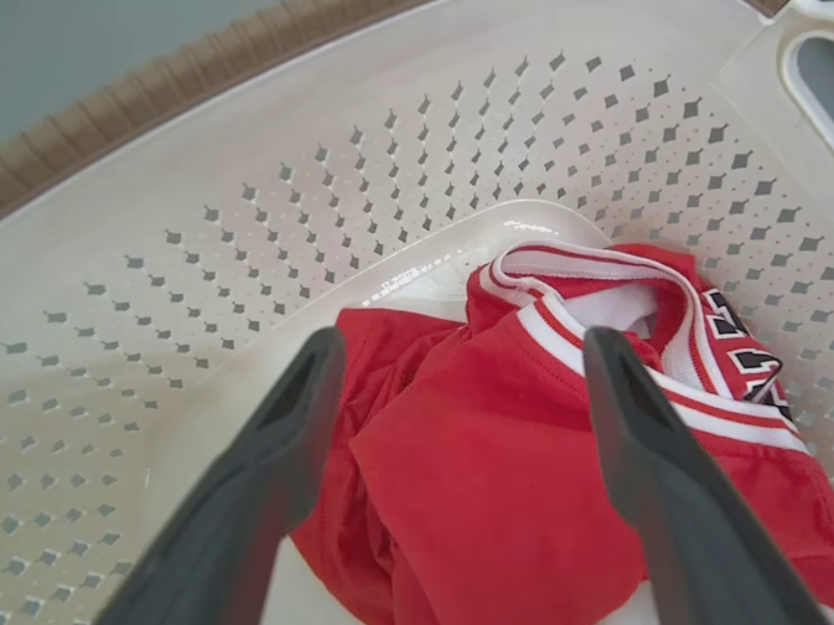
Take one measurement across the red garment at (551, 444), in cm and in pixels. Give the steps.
True size ≈ 12.6 cm
Edges: (498, 260), (602, 618)
Apparent size = sqrt((602 - 498)^2 + (618 - 260)^2) = 373 px
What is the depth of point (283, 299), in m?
0.251
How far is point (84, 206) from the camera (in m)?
0.150
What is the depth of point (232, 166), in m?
0.175
